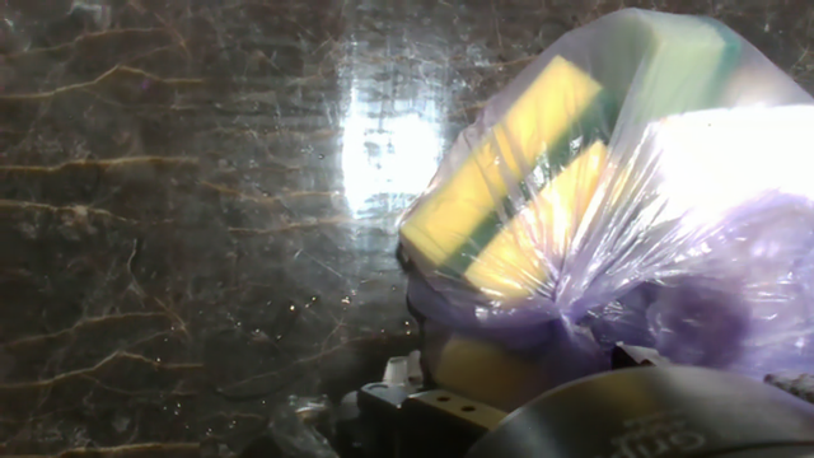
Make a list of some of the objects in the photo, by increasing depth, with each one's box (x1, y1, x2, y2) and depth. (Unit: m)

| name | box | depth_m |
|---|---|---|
| yellow green sponge | [464, 141, 607, 299] | 0.205 |
| yellow green sponge | [589, 10, 742, 125] | 0.207 |
| yellow green sponge | [401, 56, 616, 276] | 0.218 |

